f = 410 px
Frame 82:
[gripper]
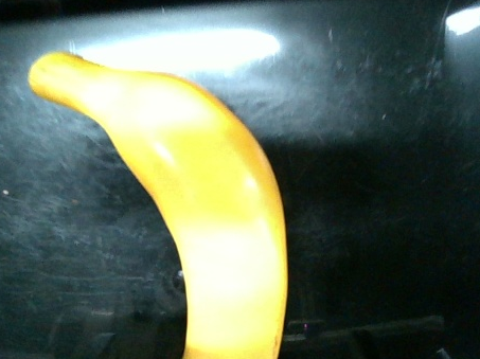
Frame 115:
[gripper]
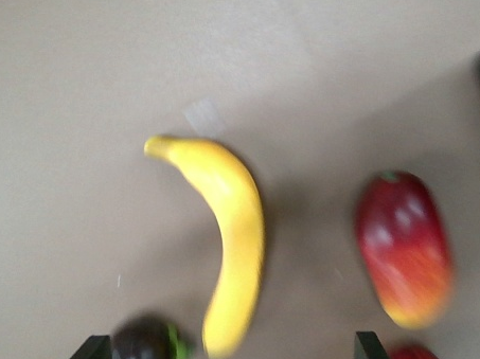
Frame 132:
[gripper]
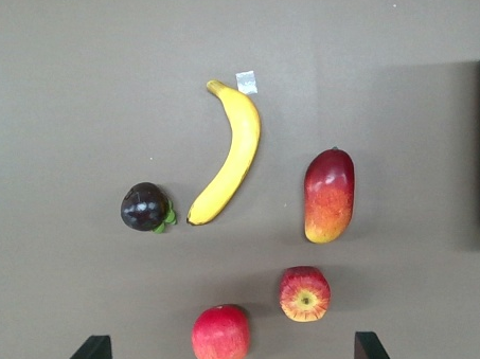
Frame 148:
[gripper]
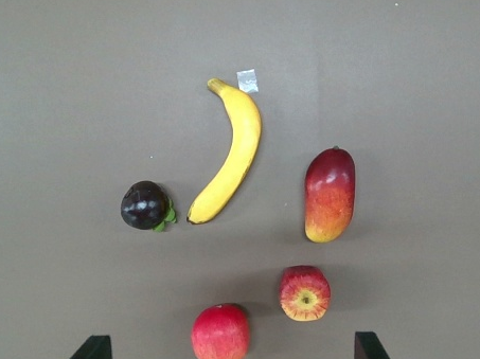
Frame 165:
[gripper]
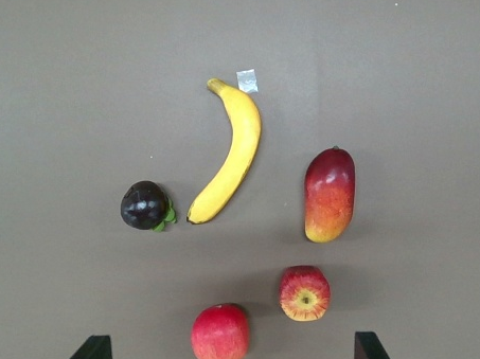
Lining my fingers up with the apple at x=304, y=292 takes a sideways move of 0.062m to the right.
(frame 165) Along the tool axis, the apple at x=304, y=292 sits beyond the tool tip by 0.336m.
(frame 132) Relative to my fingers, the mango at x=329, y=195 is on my right.
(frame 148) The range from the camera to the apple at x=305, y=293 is 0.507m.
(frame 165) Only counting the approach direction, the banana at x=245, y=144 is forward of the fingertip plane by 0.362m.
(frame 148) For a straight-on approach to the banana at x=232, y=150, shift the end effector 0.028m to the left and 0.077m up.
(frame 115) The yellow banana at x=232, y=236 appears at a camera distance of 0.314m.
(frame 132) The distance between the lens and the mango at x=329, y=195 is 0.498m.
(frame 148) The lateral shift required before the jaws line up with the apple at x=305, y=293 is 0.064m to the right.
